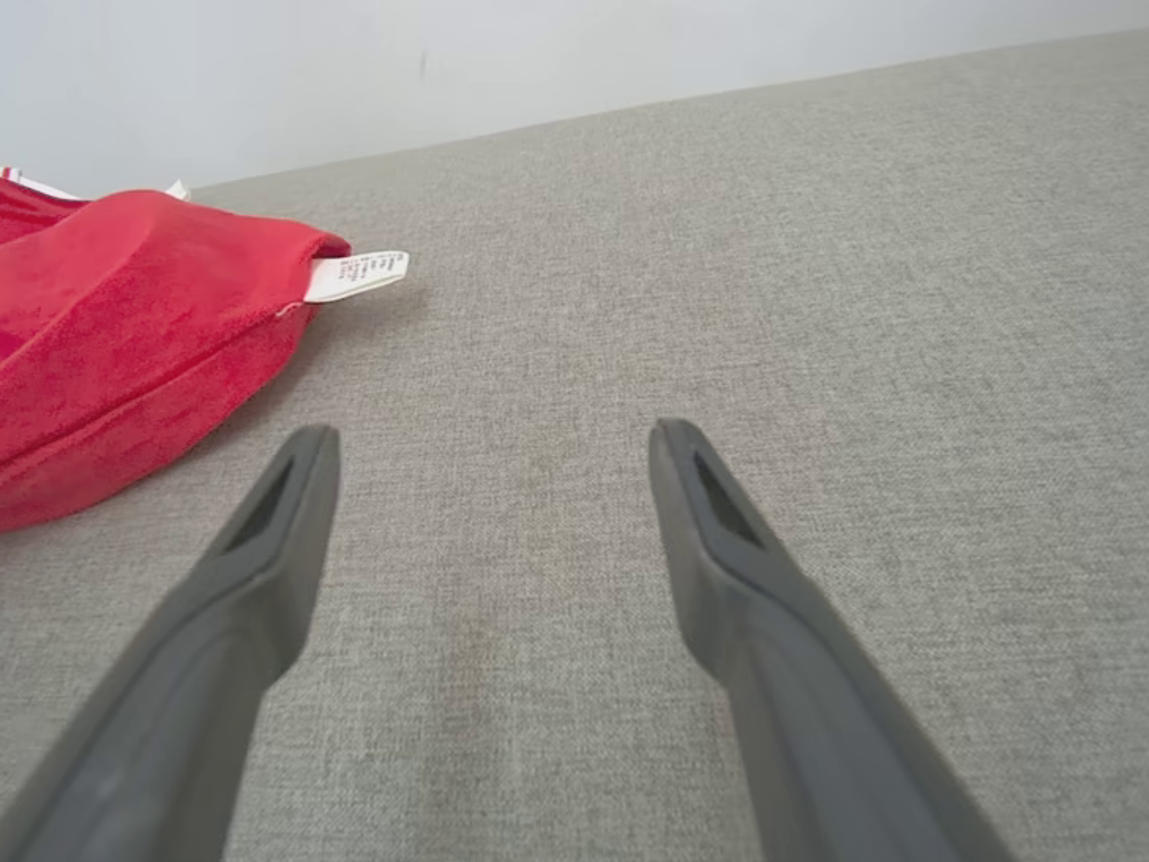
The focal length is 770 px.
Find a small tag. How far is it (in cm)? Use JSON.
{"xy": [341, 277], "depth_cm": 24.2}
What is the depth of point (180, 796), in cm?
6.5
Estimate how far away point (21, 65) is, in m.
0.58
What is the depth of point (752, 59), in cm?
54.3
